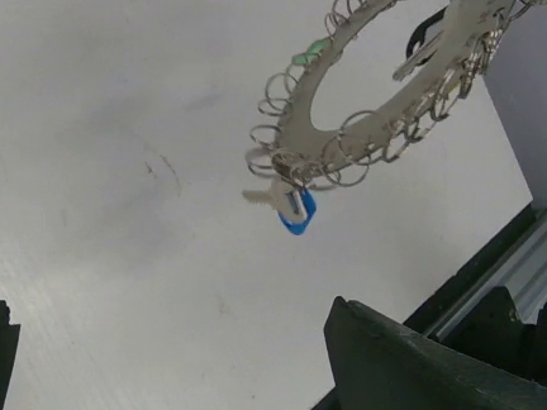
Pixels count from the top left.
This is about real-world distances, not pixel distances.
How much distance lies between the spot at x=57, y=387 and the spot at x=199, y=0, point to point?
Roughly 13.1 inches.

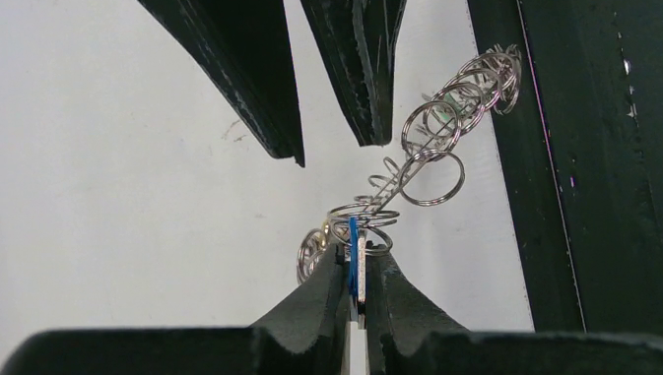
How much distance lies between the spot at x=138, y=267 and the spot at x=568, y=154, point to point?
Roughly 17.4 inches.

